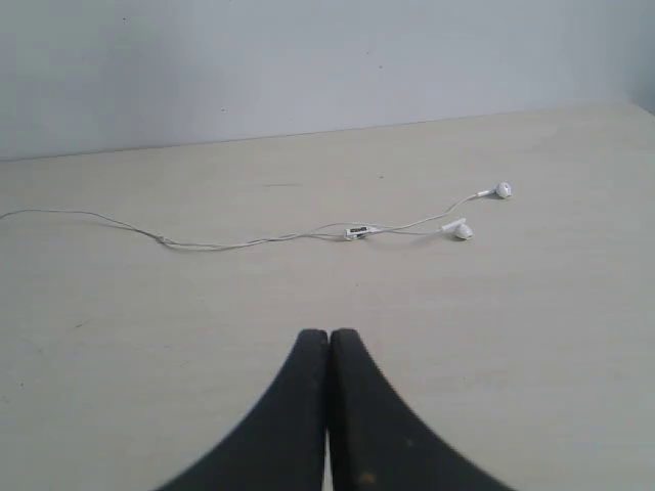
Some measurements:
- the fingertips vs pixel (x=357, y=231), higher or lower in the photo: lower
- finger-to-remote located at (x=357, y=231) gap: 36.3 centimetres
